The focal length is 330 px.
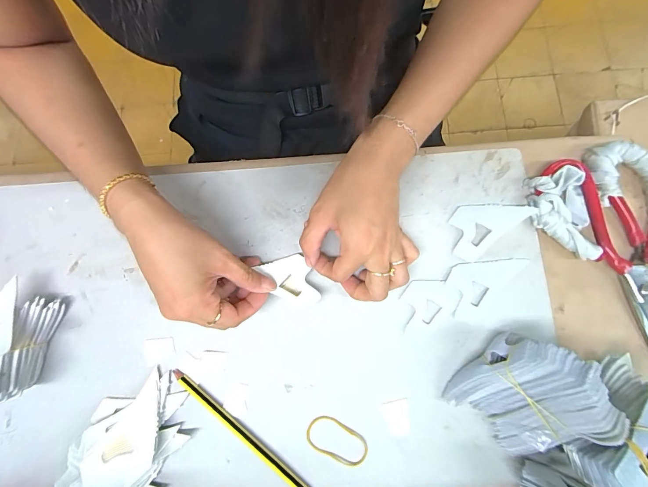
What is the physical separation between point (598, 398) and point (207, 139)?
1.409ft

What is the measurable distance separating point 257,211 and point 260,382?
16.4cm

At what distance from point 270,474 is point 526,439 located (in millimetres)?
211

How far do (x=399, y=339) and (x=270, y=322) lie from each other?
12.2cm

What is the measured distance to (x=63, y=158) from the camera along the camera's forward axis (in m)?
0.275

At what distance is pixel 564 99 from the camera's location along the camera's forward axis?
1149 mm

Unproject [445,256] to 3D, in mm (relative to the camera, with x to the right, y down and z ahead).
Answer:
(116, 13, 316)

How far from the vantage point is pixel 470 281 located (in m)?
0.308

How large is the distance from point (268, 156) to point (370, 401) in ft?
0.857

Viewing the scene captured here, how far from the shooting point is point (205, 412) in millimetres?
300

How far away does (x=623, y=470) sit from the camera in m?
0.214

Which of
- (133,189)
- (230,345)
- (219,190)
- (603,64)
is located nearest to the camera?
(133,189)

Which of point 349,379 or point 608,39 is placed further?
point 608,39

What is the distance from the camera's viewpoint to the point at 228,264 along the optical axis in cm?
27.6

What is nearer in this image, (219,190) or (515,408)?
(515,408)

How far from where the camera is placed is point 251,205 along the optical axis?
1.116ft

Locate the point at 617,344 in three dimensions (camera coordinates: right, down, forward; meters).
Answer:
(0.260, 0.090, 0.293)

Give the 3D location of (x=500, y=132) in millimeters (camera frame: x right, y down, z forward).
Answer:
(620, -390, 1164)

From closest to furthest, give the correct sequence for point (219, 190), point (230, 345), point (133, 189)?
point (133, 189) → point (230, 345) → point (219, 190)

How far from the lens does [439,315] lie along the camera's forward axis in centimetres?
30.4

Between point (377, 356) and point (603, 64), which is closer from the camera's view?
point (377, 356)

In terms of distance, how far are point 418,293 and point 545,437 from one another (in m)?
0.143

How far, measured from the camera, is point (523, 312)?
0.303 m
